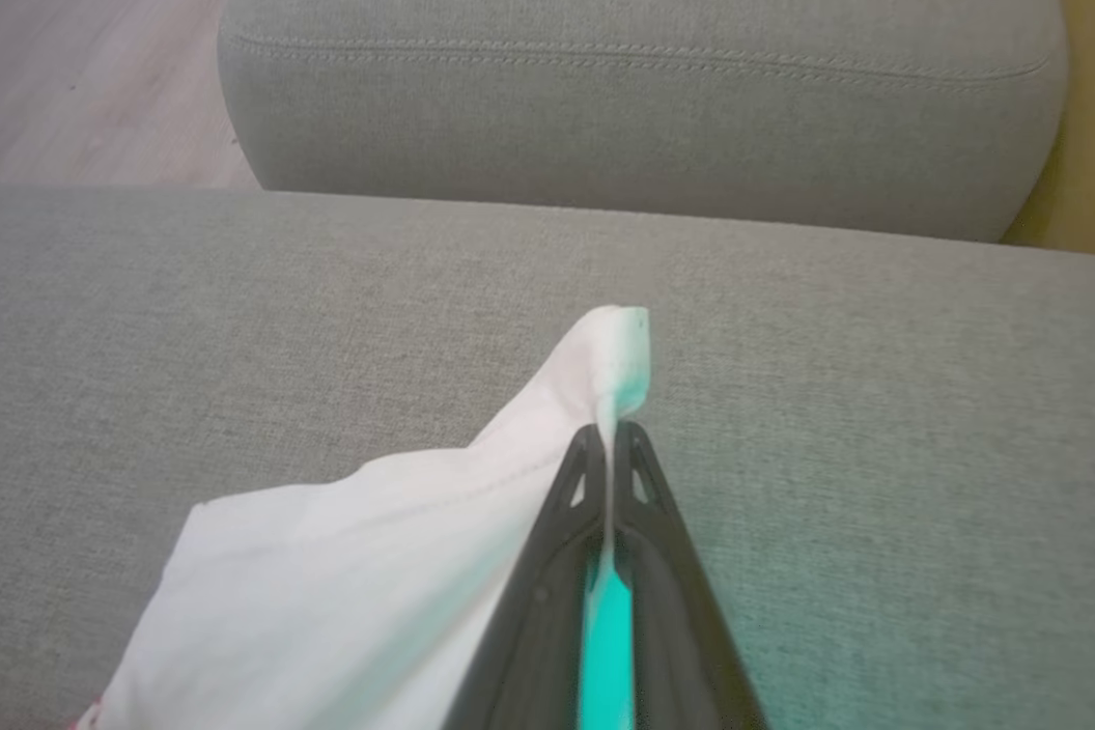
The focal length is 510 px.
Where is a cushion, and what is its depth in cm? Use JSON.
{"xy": [834, 104], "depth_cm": 27.7}
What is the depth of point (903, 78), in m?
0.27
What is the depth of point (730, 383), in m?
0.15
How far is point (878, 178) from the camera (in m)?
0.30
